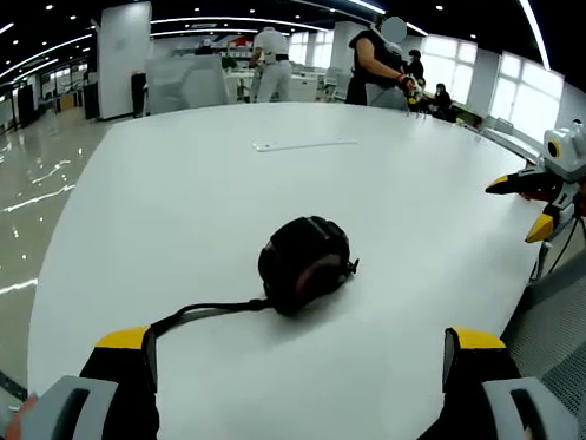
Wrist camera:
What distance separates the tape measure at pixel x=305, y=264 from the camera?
7.8 inches
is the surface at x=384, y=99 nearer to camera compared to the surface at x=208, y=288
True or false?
false
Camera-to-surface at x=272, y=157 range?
21.6 inches
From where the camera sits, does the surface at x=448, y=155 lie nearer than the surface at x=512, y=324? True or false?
false
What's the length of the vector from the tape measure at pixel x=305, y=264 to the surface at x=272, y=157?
15.6 inches
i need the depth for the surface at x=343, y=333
8.7 inches
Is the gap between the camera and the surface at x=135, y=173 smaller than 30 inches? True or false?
true
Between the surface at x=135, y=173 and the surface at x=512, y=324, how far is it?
27.9 inches
